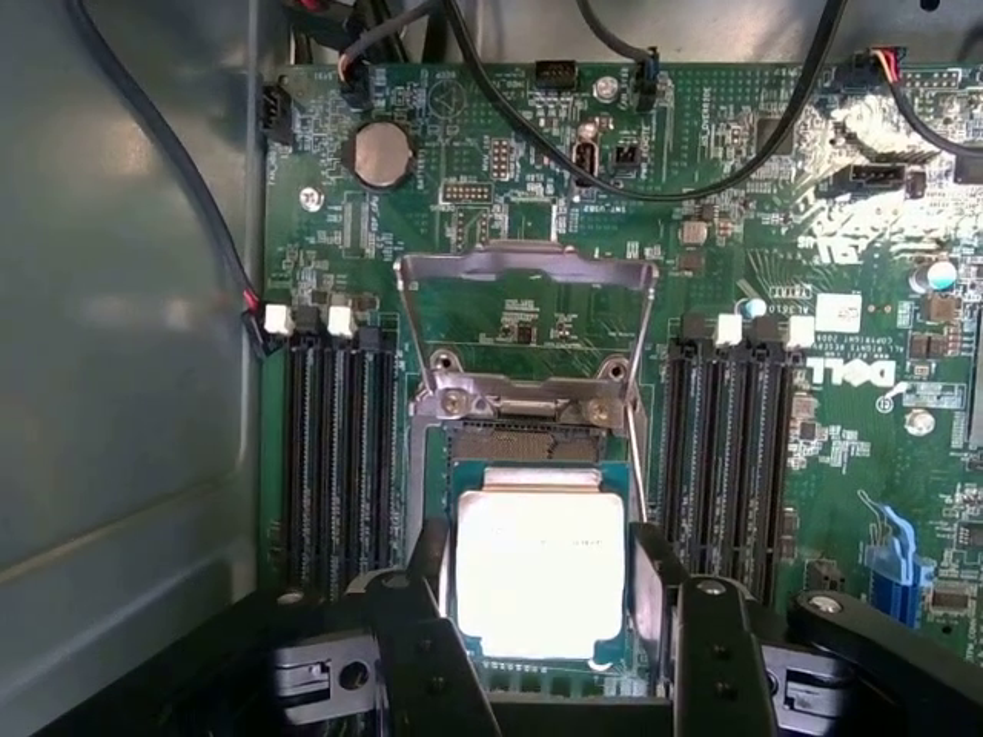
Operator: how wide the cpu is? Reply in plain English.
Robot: The cpu has a width of 4.0 centimeters.
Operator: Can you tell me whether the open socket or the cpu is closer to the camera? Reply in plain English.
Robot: Checking the open socket against the cpu, the one with less depth is the cpu.
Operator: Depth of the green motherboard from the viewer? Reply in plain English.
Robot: Judging by eye, the green motherboard is 19.7 centimeters from the camera.
